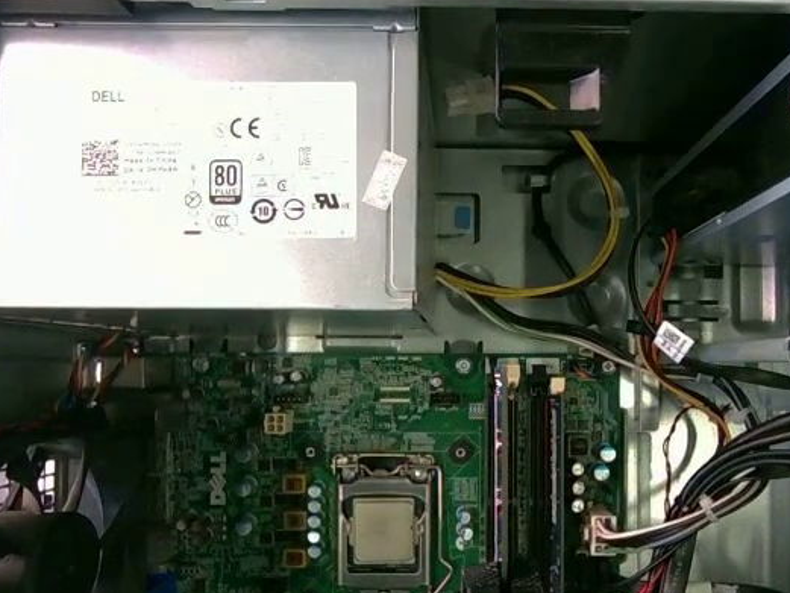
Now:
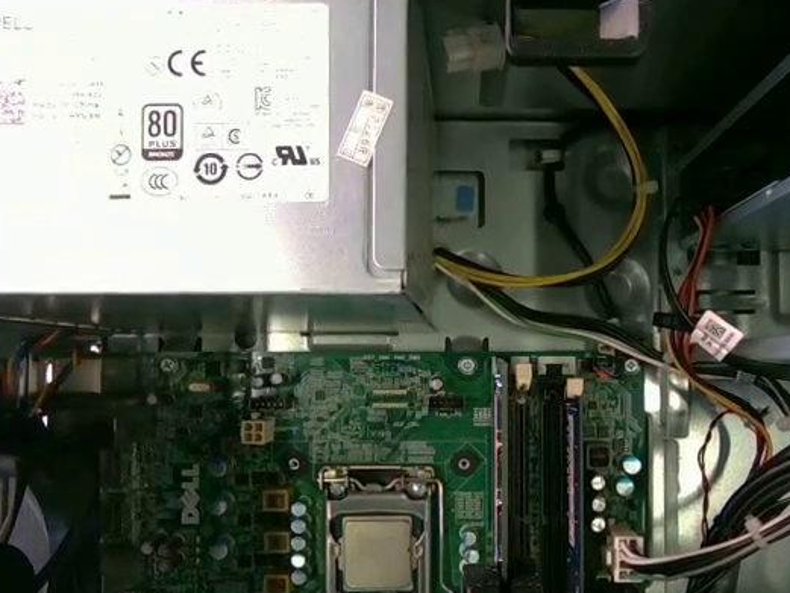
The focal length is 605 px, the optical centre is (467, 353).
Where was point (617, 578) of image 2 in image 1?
[594, 552]
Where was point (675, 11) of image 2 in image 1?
[638, 72]
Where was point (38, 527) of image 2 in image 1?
[95, 502]
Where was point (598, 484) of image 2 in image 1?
[578, 470]
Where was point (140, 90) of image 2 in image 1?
[208, 149]
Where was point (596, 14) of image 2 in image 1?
[567, 88]
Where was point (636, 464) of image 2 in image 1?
[611, 453]
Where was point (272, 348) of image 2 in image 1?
[290, 349]
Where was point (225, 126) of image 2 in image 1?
[275, 178]
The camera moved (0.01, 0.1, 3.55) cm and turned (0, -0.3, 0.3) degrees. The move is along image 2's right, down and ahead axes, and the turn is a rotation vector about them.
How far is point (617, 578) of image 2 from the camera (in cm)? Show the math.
In image 1: (594, 552)
Lens distortion: small
Without the rotation = (594, 552) rotated by (0, 0.3, -0.3) degrees = (598, 552)
Parallax in y = 552 - 578 = -26 px
Pixels from centre = 552 - 353 = 199 px
Depth = (focal length * move down - pixels from centre * move ahead) / parallax = (605 * 0.1 - 199 * 3.55) / (-26) = (60.5 - 706.45) / (-26) = -645.95 / (-26) = 24.8 cm
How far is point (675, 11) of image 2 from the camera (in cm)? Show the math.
In image 1: (638, 72)
Lens distortion: small
Without the rotation = (638, 72) rotated by (0, 0.3, -0.3) degrees = (640, 71)
Parallax in y = 71 - 11 = 60 px
Pixels from centre = 71 - 353 = -282 px
Depth = (focal length * move down - pixels from centre * move ahead) / parallax = (605 * 0.1 - (-282) * 3.55) / 60 = (60.5 - (-1001.1)) / 60 = 1061.6 / 60 = 17.7 cm
